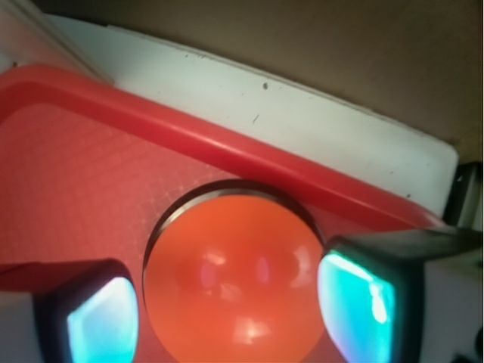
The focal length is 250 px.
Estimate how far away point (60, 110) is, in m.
0.139
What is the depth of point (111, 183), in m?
0.134
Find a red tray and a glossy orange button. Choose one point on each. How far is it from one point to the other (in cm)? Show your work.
Red tray: at (67, 189), depth ≈ 13.5 cm
Glossy orange button: at (231, 292), depth ≈ 8.9 cm
Difference in the image plane ≈ 9.8 cm
Depth difference = 13.5 - 8.9 = 4.6 cm
Total distance = √(difference in the image plane² + depth difference²) = √(9.8² + 4.6²) = 10.8 cm
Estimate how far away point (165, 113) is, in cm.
12.0
